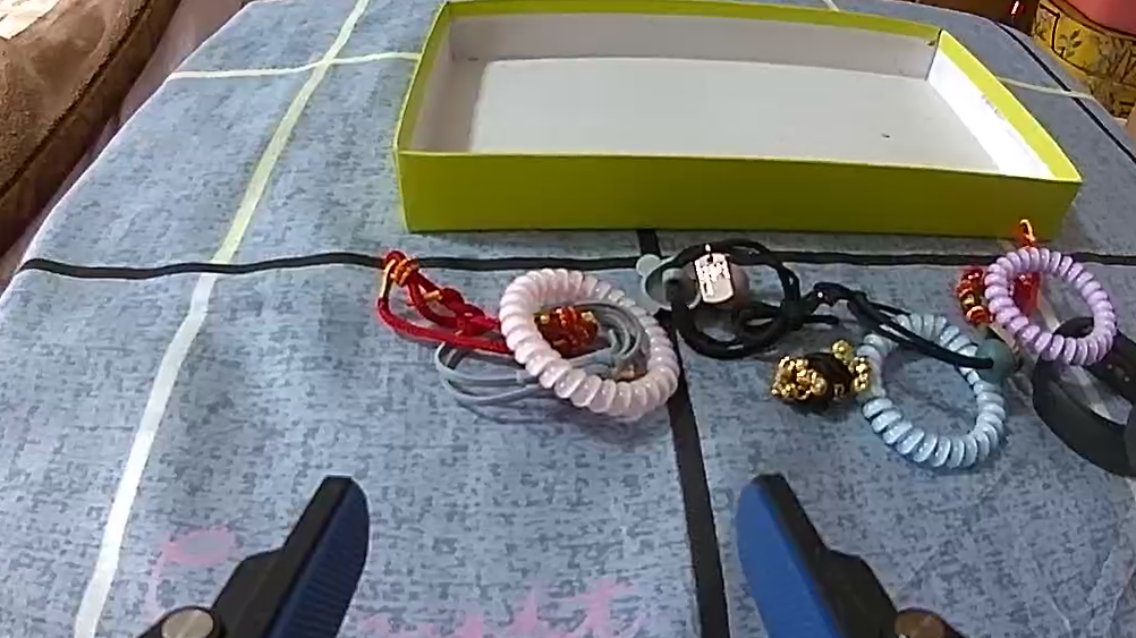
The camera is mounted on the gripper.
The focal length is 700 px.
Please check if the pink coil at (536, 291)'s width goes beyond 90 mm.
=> No.
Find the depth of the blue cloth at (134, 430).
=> 182 mm.
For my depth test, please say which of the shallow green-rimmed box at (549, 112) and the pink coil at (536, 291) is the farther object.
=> The shallow green-rimmed box.
